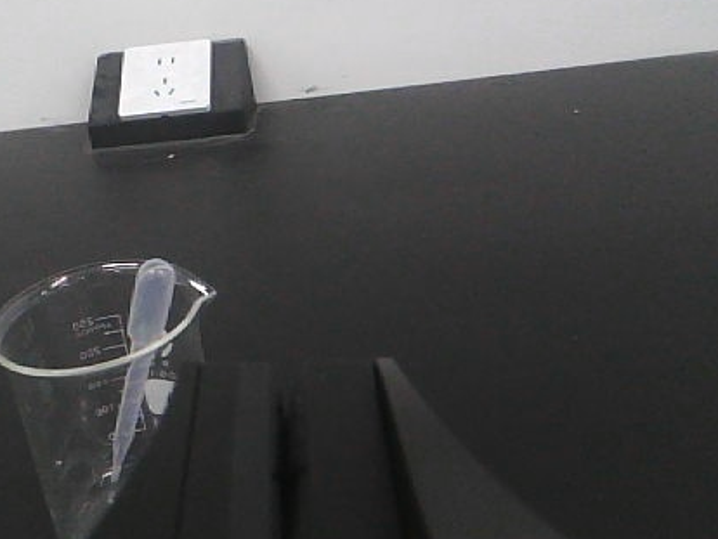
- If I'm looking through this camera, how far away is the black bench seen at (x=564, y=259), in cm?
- 49.2 centimeters
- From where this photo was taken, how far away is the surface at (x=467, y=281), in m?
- 0.479 meters
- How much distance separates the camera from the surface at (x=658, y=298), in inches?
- 17.6 inches
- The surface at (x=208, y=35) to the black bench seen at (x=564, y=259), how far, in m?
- 0.447 meters
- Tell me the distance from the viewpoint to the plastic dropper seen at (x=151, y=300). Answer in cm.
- 30.1 centimeters
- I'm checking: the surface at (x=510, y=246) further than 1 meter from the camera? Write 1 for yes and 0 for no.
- 0
